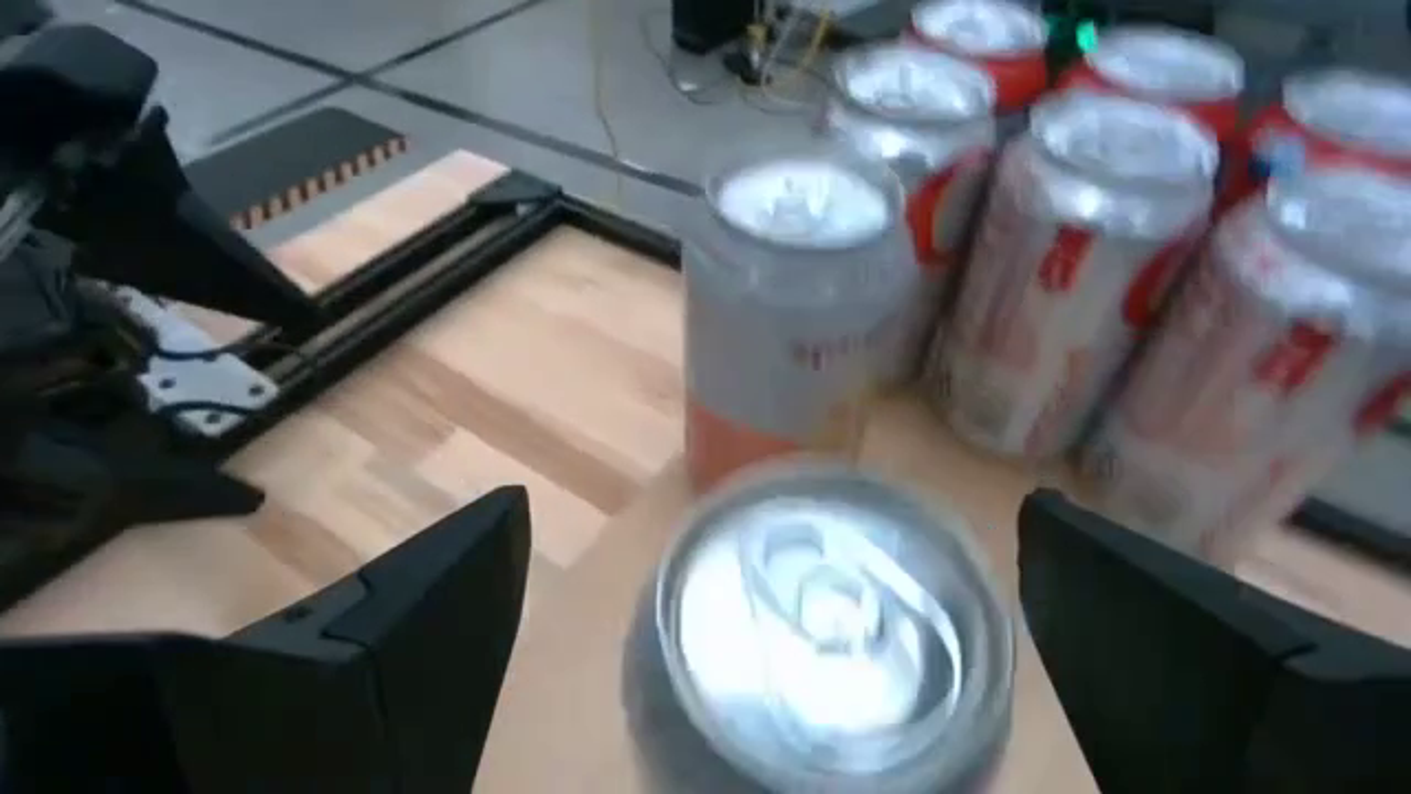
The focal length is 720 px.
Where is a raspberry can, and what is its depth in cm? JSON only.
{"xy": [1162, 65], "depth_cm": 25.7}
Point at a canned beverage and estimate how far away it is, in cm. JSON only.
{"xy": [796, 256], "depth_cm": 17.8}
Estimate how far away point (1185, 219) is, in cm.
20.4
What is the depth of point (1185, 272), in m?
0.216
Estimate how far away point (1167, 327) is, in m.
0.223
